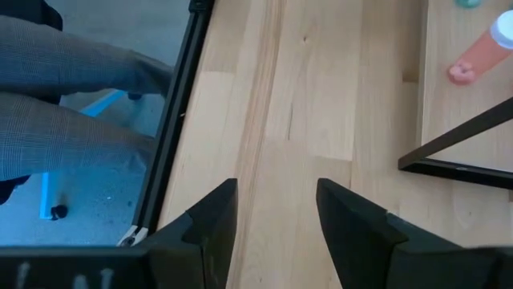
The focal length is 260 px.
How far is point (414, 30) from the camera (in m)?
0.30
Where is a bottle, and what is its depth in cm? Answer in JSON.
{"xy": [490, 49], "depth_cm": 18.6}
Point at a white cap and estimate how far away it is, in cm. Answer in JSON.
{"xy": [501, 29], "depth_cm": 17.5}
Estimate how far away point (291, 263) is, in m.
0.25
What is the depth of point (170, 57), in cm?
137.2
